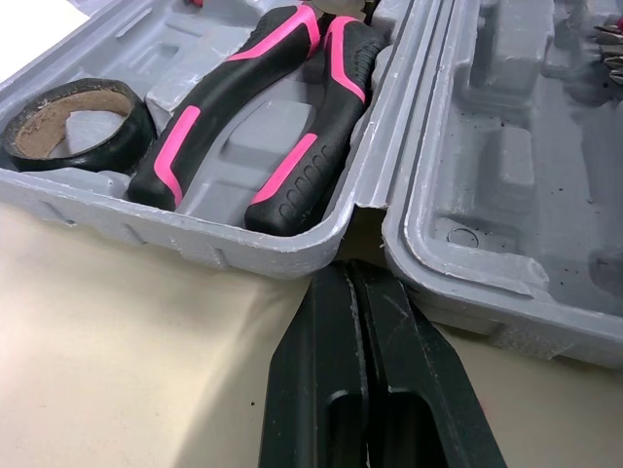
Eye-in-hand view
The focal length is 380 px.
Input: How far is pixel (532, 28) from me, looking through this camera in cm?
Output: about 13.1 cm
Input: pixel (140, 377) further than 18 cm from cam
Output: no
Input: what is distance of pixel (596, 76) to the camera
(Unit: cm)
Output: about 12.6 cm
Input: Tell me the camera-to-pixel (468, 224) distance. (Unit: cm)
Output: about 10.1 cm
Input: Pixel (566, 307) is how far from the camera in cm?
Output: about 6.9 cm
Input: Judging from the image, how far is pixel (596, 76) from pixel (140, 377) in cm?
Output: about 16.5 cm
